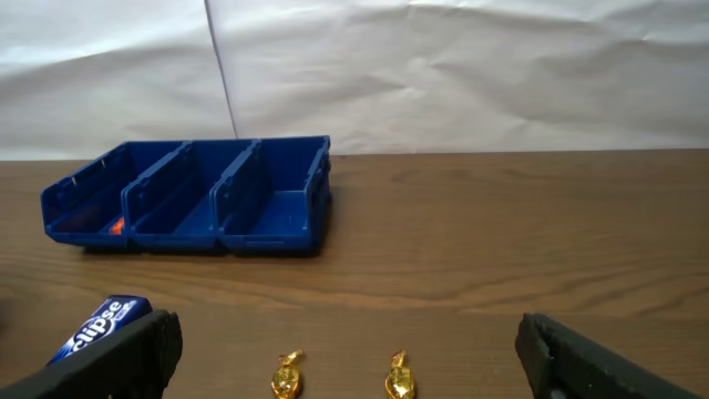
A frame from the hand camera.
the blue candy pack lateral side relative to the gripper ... left
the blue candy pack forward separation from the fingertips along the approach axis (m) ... 0.15
